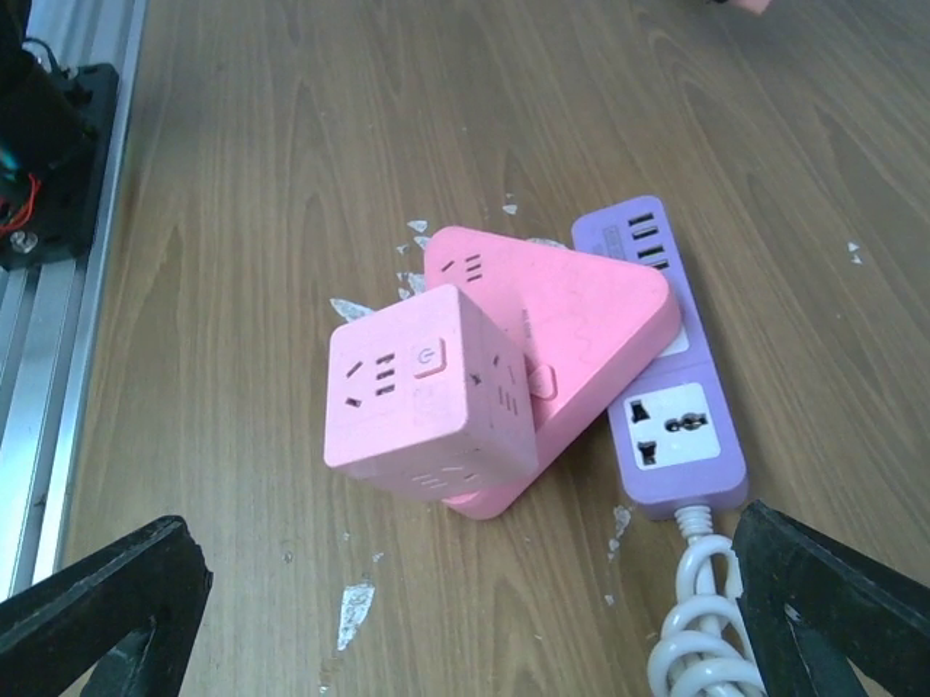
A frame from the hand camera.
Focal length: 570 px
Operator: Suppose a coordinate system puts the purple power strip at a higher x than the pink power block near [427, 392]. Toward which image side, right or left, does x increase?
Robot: right
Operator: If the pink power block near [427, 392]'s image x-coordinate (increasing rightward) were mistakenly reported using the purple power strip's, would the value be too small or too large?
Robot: too large
